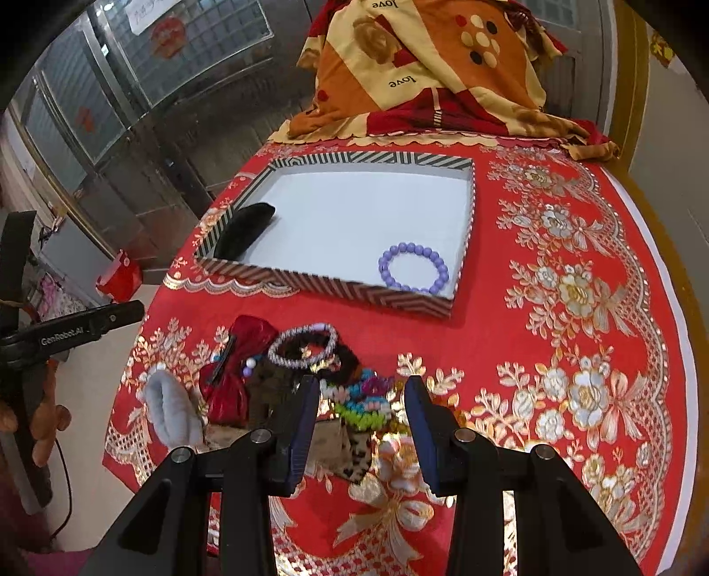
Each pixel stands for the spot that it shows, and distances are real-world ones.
What is the distance between the spot at pixel (x=198, y=235) and the spot at pixel (x=201, y=465), measured point to point? Round it. Answer in a sentence. The distance from the spot at pixel (x=198, y=235) to the spot at pixel (x=201, y=465) is 17 inches.
Need the farther of the spot at pixel (x=183, y=349) and the spot at pixel (x=283, y=466) from the camera. Answer in a sentence. Seen from the camera, of the spot at pixel (x=183, y=349) and the spot at pixel (x=283, y=466) the further one is the spot at pixel (x=183, y=349).
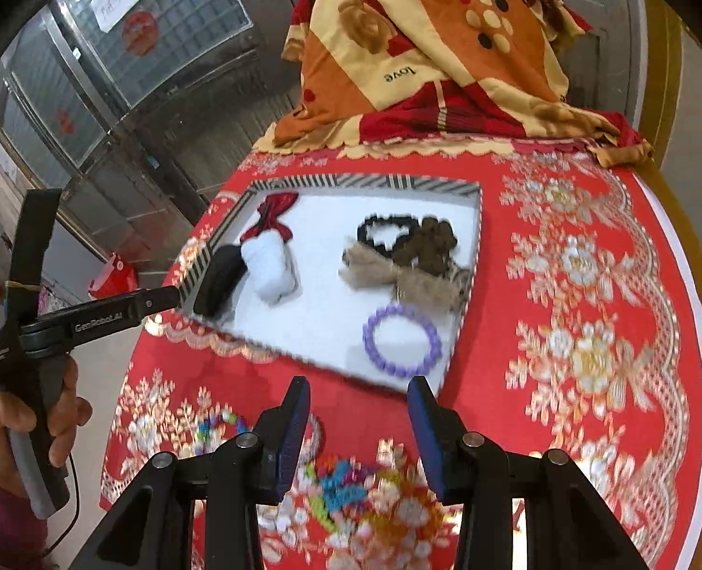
What is the distance between the spot at pixel (x=116, y=217) and the spot at pixel (x=205, y=137), measured point to point? Round it. Answer in a sentence. The distance from the spot at pixel (x=116, y=217) to the spot at pixel (x=205, y=137) is 44 inches.
Need the farther of the spot at pixel (x=453, y=111) and the spot at pixel (x=562, y=252) from the camera. Answer in a sentence. Seen from the camera, of the spot at pixel (x=453, y=111) and the spot at pixel (x=562, y=252) the further one is the spot at pixel (x=453, y=111).
